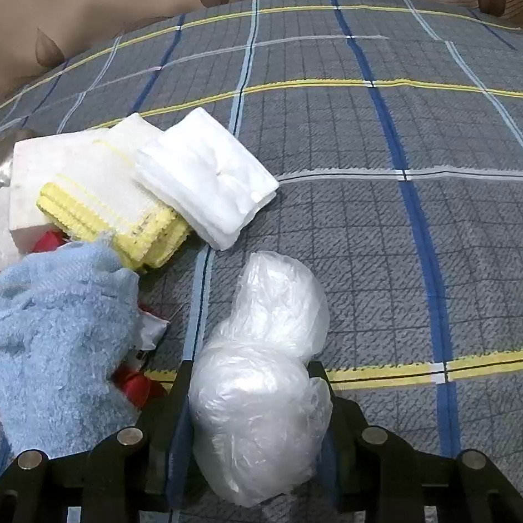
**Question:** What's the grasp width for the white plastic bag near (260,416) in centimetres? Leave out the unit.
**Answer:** 3.5

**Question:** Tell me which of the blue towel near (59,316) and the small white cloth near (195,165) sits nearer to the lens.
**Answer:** blue towel

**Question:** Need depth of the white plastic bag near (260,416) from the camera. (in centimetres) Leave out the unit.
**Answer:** 8.8

